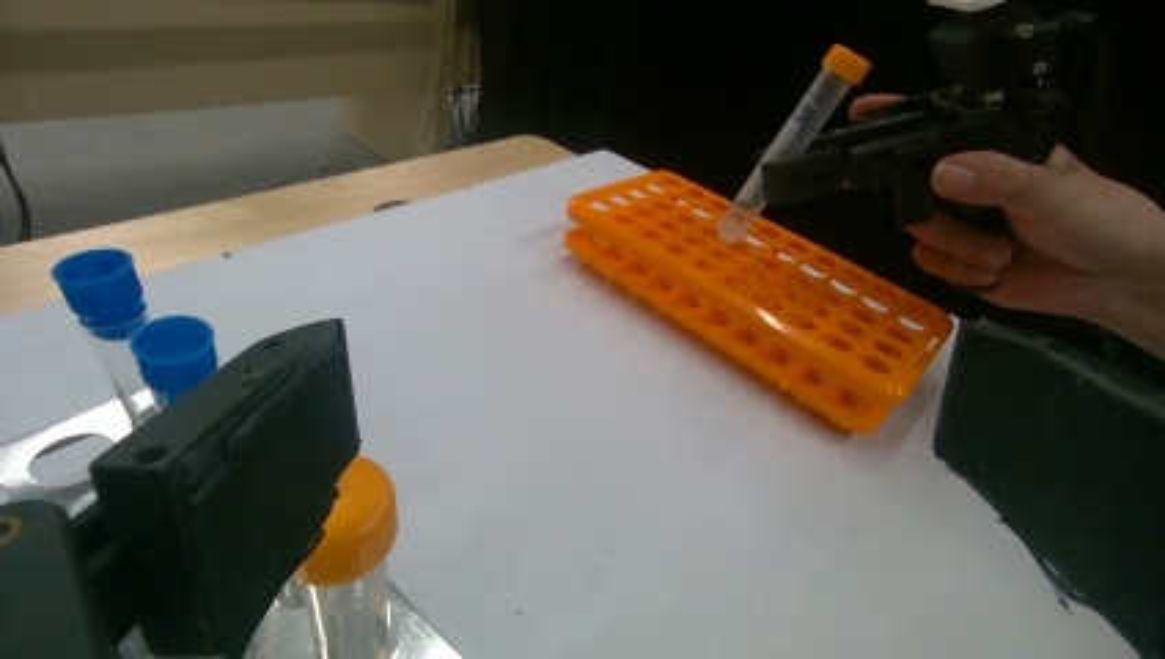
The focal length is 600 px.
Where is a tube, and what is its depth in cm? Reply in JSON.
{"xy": [789, 146], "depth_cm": 31.6}
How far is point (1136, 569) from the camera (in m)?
0.065
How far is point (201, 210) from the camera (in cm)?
43.5
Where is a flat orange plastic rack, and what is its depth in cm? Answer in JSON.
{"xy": [767, 295], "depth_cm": 36.0}
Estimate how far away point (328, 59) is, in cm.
149.9
